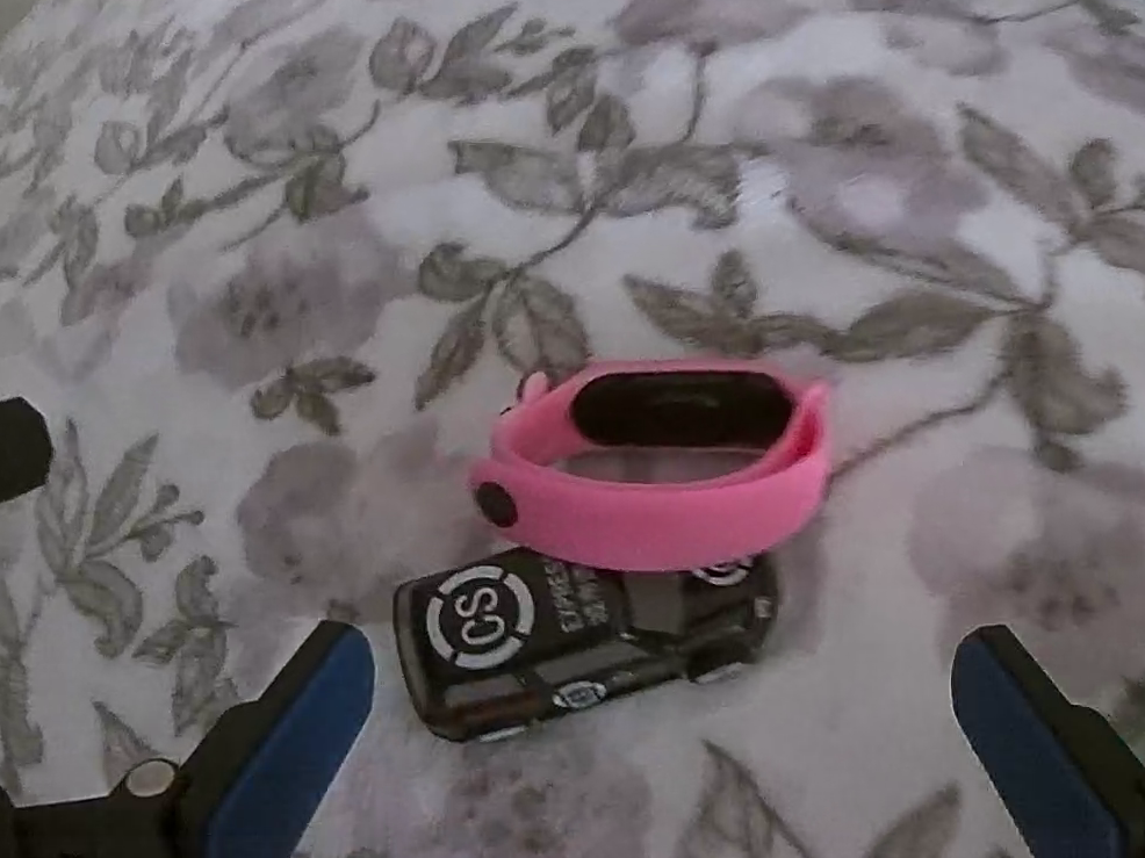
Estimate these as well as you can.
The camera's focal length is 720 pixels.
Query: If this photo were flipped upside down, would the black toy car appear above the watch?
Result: Yes
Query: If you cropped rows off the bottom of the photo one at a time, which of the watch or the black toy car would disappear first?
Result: The black toy car
